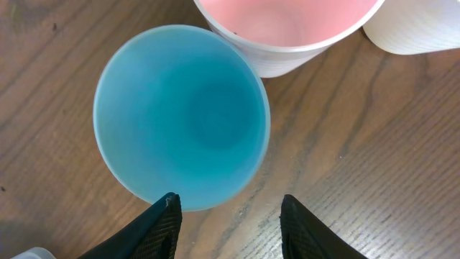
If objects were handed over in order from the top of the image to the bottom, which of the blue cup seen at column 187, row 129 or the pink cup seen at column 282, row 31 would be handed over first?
The pink cup
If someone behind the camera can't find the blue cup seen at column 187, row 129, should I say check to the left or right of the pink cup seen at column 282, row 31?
Left
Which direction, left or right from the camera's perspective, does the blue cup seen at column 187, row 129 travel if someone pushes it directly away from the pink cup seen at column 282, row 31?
Left
